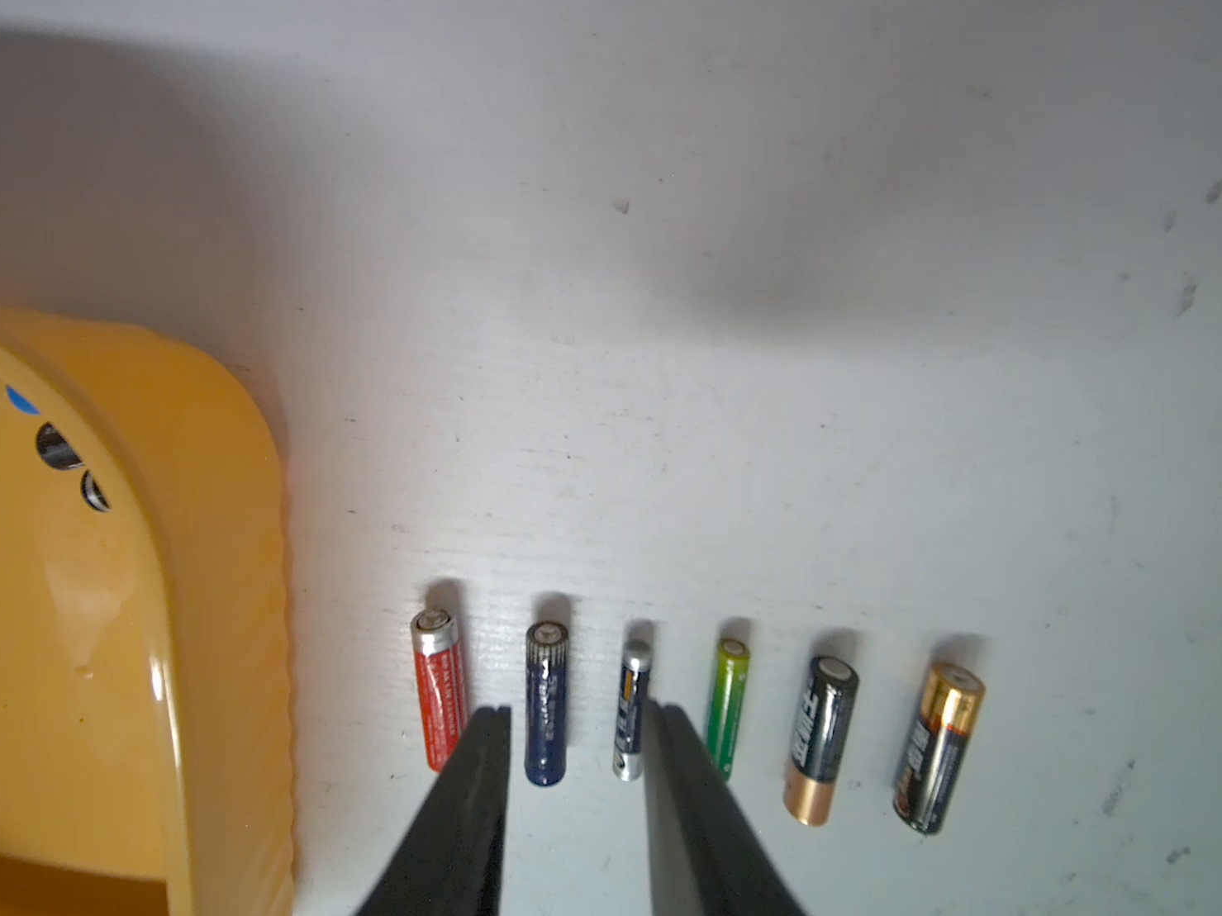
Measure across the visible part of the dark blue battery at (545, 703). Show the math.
Actual size ≈ 5.1 cm
Edge pixels: (545, 785), (547, 621)
Apparent size = √((547 - 545)² + (785 - 621)²) = 164 px
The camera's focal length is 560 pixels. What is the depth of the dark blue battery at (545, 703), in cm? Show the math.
Distance from the camera = focal length · actual size / apparent size = 560 · 5.1 / 164 = 17.4 cm
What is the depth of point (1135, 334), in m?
0.15
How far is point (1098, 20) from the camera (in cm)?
13.5
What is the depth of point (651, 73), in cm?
14.2
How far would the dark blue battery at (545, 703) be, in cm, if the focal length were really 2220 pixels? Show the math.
Distance from the camera = focal length · actual size / apparent size = 2220 · 5.1 / 164 = 69.0 cm
